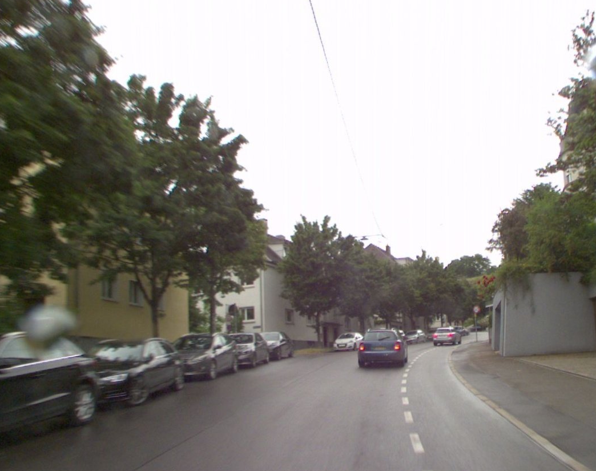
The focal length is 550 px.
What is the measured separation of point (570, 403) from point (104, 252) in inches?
624

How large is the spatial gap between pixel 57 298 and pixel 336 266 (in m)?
25.1

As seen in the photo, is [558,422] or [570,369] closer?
[558,422]

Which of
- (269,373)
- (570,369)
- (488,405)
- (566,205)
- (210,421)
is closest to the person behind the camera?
(210,421)

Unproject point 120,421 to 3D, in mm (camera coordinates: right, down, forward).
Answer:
(-3066, 3207, 9560)

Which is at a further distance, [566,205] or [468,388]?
[566,205]

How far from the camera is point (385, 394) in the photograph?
1148 centimetres

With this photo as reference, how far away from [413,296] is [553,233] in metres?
38.2

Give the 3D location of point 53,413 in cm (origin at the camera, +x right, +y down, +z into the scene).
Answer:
(-374, 275, 860)

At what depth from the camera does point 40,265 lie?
13.6m

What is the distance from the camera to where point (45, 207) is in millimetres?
13831

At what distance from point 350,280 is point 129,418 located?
36999 millimetres

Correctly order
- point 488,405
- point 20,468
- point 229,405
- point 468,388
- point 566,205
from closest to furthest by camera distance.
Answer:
point 20,468
point 488,405
point 229,405
point 468,388
point 566,205

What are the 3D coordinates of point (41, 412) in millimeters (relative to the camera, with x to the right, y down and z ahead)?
(-3745, 2604, 8220)

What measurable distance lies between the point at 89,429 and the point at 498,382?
29.9 feet

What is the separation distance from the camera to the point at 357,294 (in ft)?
167

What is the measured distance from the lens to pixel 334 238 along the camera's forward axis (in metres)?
46.0

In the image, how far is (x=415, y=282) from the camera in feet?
219

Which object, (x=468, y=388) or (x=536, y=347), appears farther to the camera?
(x=536, y=347)

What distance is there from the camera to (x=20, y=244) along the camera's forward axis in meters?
12.3

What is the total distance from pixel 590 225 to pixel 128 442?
958 inches

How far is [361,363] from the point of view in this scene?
19791mm

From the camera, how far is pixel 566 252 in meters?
21.6
